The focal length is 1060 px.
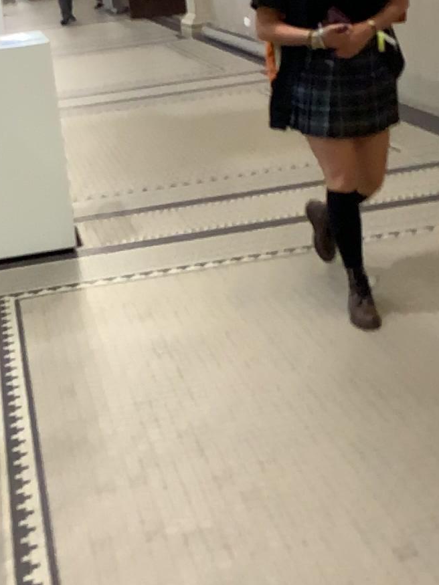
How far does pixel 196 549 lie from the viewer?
260 cm

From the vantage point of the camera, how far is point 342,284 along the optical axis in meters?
4.24

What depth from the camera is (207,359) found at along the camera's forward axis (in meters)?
3.65

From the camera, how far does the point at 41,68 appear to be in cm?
465

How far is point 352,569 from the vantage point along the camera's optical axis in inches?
97.9

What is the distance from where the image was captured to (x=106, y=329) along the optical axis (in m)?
4.02

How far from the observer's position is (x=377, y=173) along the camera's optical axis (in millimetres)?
3859

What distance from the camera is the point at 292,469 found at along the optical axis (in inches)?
114

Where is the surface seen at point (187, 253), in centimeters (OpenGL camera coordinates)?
(-15, 17, -475)

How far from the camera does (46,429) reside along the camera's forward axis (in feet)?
10.7
